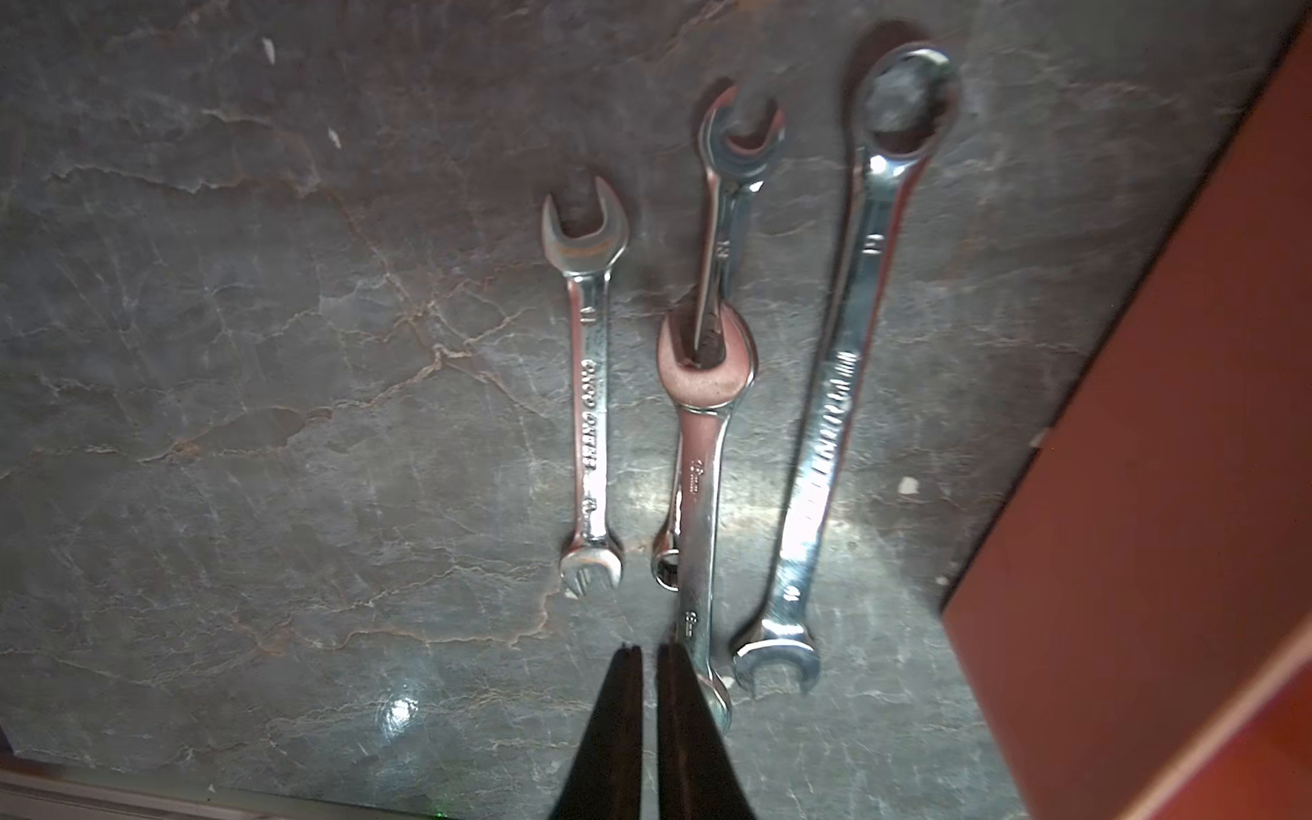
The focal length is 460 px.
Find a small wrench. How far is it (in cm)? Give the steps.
Location: (588, 397)
Opposite edges: (585, 233), (604, 588)
Apparent size = √((604 − 585)² + (588 − 233)²) = 356 px
Actual size ≈ 13.5 cm
Distance from the camera = focal length × actual size ÷ apparent size = 460 × 13.5 ÷ 356 = 17.4 cm
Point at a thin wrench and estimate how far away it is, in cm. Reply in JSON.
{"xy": [725, 212], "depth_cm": 15.1}
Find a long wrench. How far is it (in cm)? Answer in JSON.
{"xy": [834, 397], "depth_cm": 16.6}
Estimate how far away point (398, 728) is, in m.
0.237
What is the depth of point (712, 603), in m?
0.197
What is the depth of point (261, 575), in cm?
21.3
